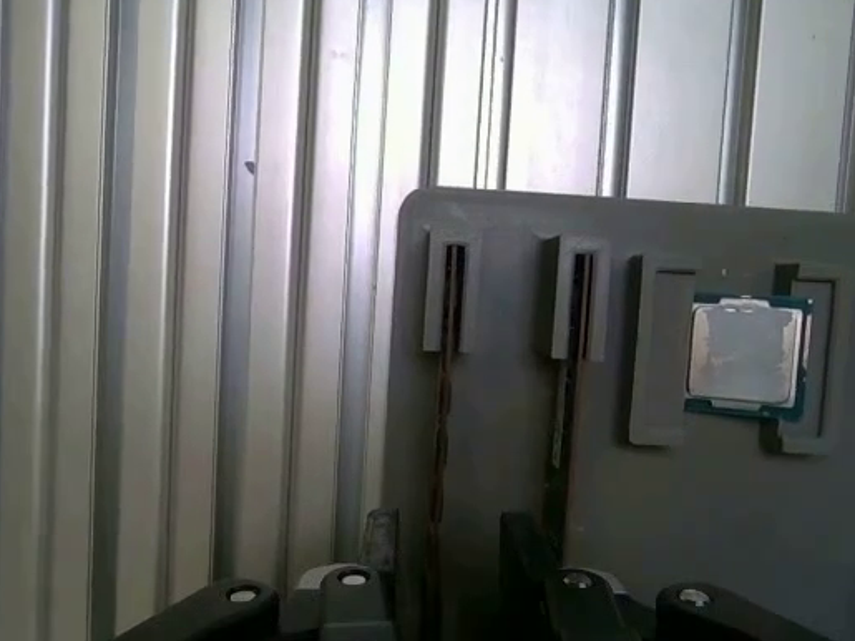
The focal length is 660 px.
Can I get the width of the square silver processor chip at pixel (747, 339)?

3.2 cm

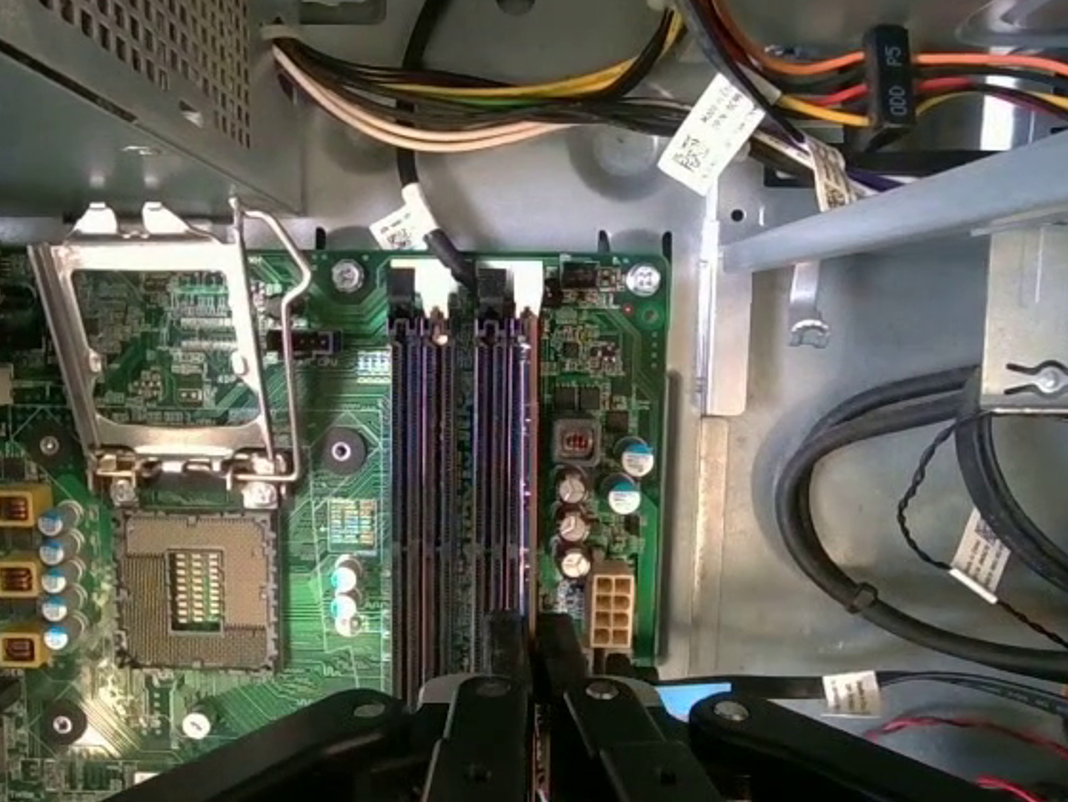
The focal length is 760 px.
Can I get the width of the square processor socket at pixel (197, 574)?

4.1 cm

